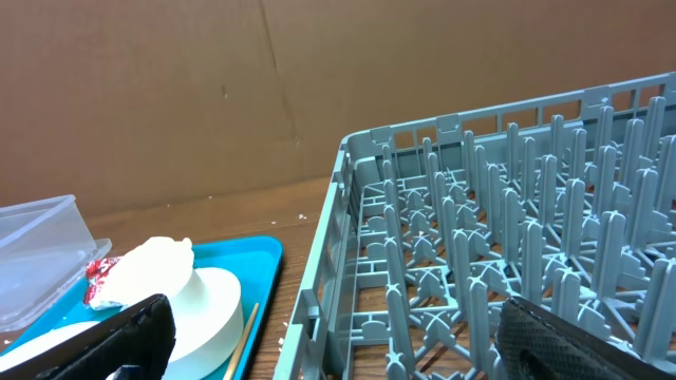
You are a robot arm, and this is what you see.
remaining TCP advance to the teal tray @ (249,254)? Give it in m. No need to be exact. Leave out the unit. 0.31
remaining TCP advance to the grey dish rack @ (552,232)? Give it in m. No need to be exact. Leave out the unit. 0.23
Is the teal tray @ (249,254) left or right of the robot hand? left
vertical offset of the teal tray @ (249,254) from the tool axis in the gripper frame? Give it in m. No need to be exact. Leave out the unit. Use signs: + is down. 0.20
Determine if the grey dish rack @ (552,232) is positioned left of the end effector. No
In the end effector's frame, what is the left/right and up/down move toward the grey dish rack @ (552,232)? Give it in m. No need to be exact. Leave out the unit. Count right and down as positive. [0.22, 0.12]
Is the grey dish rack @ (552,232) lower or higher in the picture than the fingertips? Higher
